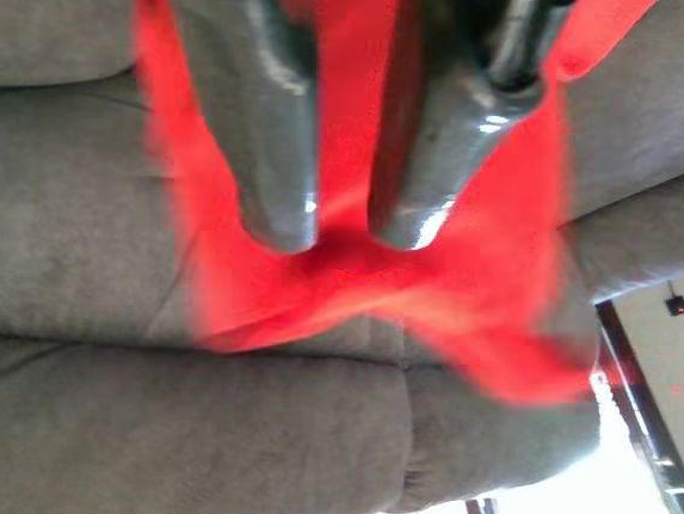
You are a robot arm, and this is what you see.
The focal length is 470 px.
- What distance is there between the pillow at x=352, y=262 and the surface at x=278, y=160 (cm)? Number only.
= 5.3
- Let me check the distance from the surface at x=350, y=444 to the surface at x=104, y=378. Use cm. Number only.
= 32.7
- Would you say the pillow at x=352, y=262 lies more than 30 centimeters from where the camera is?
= no
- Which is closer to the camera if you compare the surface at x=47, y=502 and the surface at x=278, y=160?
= surface at x=278, y=160
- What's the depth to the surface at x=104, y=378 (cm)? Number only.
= 42.5
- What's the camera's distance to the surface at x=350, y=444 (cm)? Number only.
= 62.0
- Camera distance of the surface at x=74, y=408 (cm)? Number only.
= 40.1
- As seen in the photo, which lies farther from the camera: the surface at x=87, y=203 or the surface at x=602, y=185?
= surface at x=602, y=185
